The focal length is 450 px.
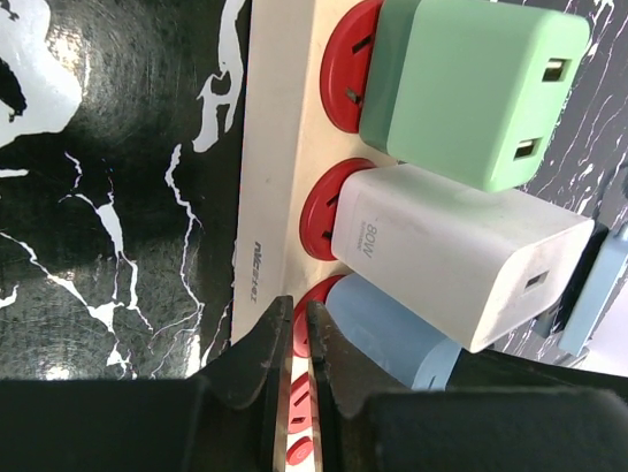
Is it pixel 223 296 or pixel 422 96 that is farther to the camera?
pixel 223 296

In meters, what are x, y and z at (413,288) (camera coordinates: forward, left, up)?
(0.124, -0.027, -0.015)

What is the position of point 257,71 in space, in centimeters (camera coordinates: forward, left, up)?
(13.3, 1.7, 4.8)

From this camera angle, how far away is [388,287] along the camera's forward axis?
13.2 cm

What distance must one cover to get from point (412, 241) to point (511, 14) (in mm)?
56

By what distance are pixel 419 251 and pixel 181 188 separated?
7.6cm

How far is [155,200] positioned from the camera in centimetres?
13.7

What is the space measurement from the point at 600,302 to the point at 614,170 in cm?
18.2

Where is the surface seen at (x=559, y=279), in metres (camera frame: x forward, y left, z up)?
(0.135, -0.074, -0.013)

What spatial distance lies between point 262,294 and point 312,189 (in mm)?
45

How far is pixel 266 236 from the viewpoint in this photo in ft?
0.487

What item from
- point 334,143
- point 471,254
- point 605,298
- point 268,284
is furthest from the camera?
point 605,298

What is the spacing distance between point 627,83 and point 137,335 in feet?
1.273

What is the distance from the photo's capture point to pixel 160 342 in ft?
0.537

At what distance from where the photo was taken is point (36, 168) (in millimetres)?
112

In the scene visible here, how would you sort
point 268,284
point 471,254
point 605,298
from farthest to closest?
point 605,298, point 268,284, point 471,254

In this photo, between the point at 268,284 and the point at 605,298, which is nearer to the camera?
the point at 268,284

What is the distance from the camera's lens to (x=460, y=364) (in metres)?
0.162

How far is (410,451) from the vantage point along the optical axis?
35 millimetres

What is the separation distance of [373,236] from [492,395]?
3.96 inches

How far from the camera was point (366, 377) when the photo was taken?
0.082 m

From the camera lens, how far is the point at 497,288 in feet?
0.353

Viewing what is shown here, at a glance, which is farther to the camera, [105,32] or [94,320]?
[94,320]
